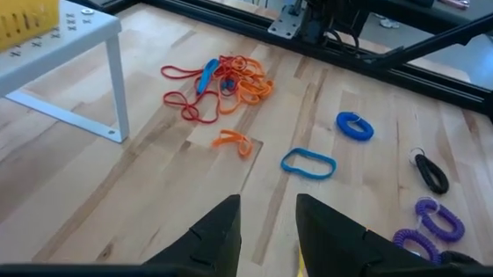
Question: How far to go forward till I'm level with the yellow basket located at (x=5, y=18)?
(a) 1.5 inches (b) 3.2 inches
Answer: (b) 3.2 inches

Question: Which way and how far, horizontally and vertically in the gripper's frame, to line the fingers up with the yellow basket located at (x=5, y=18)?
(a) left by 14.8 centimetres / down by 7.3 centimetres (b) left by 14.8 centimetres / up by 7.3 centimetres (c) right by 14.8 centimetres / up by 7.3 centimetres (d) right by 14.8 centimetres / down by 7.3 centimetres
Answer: (b) left by 14.8 centimetres / up by 7.3 centimetres

